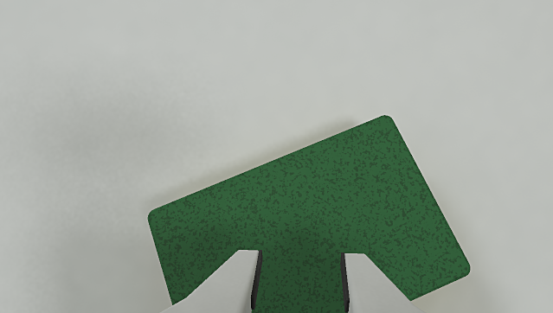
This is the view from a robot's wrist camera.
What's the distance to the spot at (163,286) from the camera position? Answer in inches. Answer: Roughly 7.1 in.
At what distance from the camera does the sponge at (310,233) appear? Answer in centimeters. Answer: Roughly 14.9 cm.
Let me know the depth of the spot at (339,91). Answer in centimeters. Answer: Roughly 19.8 cm.
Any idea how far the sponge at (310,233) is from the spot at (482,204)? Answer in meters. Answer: Roughly 0.084 m.
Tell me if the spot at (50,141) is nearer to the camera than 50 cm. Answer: Yes.
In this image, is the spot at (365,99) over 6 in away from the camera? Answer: Yes.
